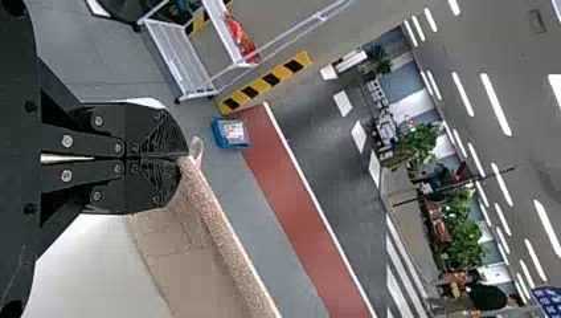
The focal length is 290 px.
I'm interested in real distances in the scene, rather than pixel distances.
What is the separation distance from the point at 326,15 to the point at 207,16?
863mm

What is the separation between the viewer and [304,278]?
2352 millimetres

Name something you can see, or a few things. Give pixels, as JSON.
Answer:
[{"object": "brown towel", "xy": [225, 244]}]

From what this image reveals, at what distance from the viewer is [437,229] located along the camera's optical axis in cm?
1015.8

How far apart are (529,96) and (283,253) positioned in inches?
160.41

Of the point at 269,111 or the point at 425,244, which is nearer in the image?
the point at 269,111

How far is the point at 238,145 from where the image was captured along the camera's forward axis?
2149 millimetres

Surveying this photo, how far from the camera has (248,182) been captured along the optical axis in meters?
2.204

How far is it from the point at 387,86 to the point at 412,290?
1039.3 cm

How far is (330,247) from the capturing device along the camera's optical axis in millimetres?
3059

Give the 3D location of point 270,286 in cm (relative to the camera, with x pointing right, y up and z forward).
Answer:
(-6.8, -87.2, 193.2)

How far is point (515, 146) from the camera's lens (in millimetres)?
5270

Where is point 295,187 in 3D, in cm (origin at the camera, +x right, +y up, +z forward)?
(15.3, -30.0, 291.0)

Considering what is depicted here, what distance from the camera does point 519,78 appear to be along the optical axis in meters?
3.921

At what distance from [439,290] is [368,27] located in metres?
7.742

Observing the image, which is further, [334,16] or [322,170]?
[322,170]

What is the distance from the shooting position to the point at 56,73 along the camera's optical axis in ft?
4.153

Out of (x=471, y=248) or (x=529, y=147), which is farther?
(x=471, y=248)
